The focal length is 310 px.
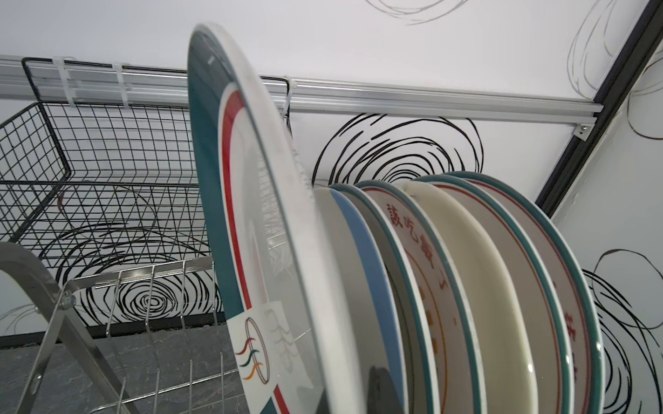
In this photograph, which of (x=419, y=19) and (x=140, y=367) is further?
(x=140, y=367)

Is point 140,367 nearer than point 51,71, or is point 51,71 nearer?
point 51,71

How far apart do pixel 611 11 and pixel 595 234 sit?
1.116ft

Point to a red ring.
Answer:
(230, 200)

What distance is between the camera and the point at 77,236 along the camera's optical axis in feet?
1.714

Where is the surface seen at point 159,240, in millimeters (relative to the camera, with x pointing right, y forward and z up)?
(-286, 549, -53)

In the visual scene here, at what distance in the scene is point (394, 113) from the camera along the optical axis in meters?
0.451

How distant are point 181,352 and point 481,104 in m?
0.629

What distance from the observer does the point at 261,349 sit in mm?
199

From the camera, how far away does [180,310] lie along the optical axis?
623 mm

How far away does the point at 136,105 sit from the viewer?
0.381 metres

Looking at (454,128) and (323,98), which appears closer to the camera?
(323,98)

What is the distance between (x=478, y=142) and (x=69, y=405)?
746mm

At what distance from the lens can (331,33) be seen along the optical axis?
0.389m

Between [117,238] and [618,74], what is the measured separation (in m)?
0.846

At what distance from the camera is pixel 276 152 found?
0.236 ft

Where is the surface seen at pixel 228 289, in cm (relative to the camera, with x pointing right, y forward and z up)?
(-6.9, 22.0, -5.3)

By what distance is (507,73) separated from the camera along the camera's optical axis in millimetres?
453
